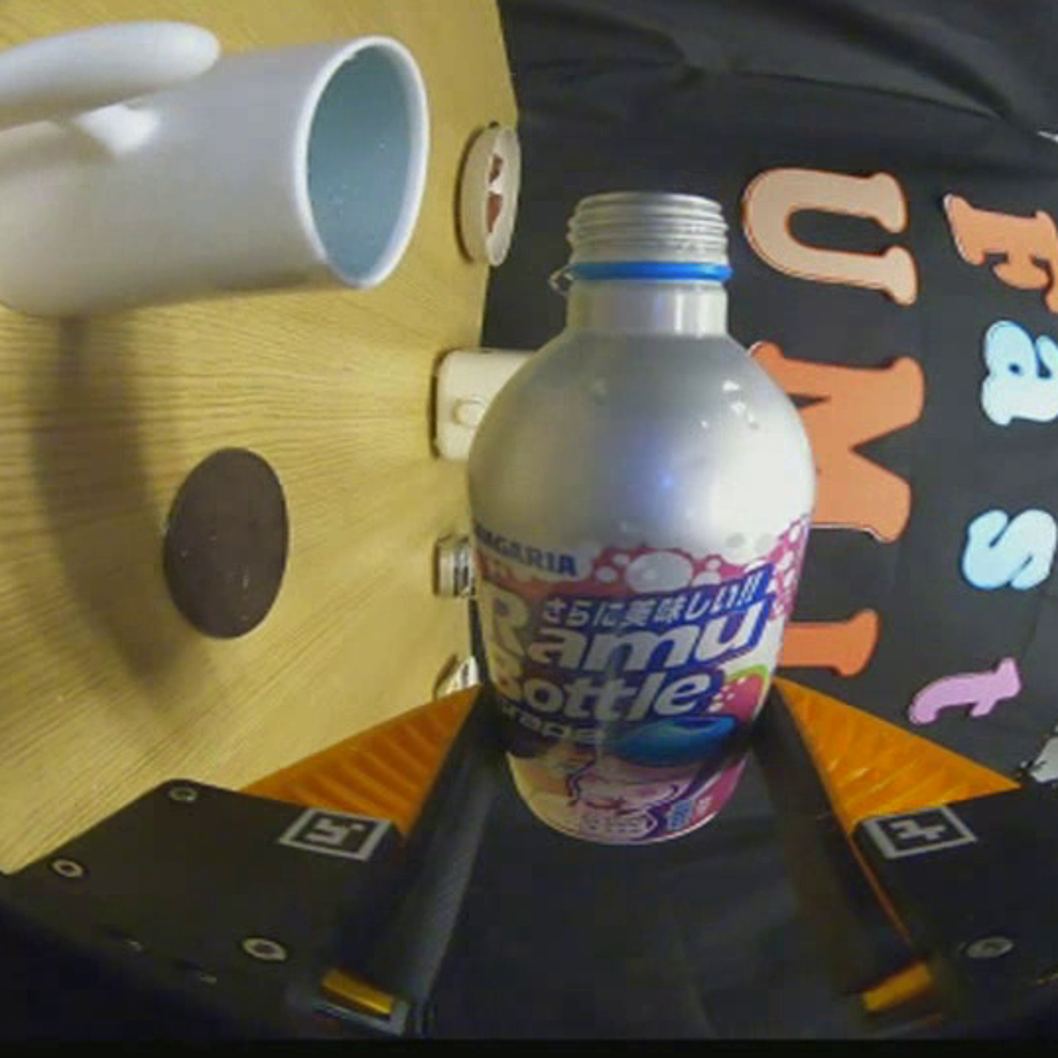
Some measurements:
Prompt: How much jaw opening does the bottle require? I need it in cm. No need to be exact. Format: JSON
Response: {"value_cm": 6}

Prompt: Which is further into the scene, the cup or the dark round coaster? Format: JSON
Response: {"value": "dark round coaster"}

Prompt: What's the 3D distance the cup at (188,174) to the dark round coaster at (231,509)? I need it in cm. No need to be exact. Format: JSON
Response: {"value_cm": 18}

